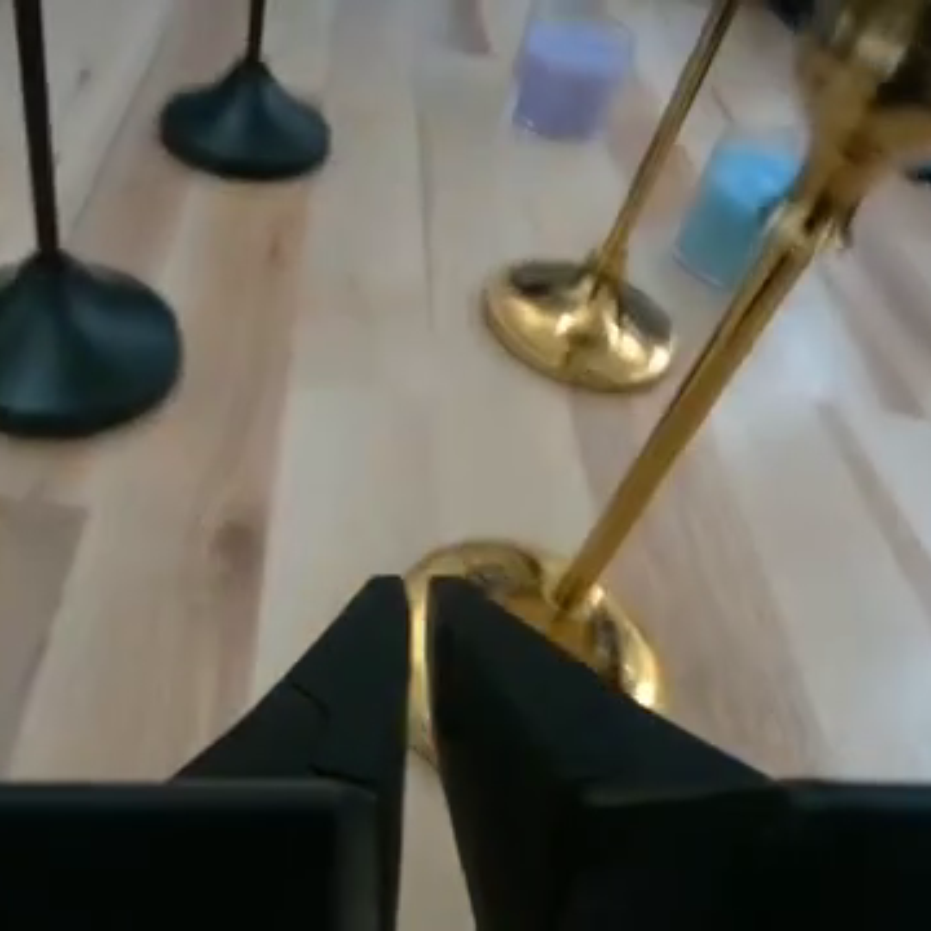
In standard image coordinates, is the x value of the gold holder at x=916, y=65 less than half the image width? No
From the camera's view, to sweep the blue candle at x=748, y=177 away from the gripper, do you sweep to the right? Yes
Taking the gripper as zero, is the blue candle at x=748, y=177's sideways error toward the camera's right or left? Right
